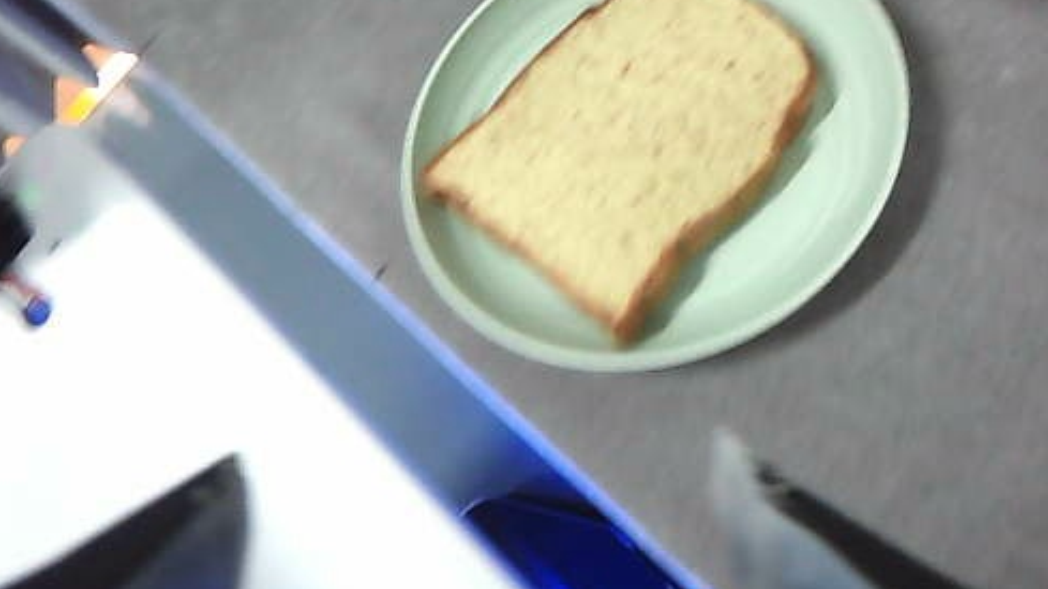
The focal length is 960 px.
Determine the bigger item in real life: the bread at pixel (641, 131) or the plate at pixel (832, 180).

plate

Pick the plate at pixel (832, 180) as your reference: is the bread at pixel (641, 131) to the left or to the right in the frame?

left

